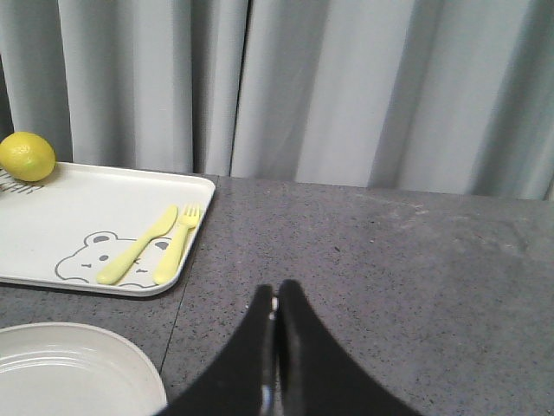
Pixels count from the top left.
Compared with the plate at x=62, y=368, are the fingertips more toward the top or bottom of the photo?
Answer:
top
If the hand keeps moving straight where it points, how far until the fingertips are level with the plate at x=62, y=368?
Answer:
about 16.4 cm
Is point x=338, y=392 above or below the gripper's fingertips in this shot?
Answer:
below
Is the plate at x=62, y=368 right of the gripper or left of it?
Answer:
left
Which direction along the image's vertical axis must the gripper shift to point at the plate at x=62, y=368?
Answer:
down
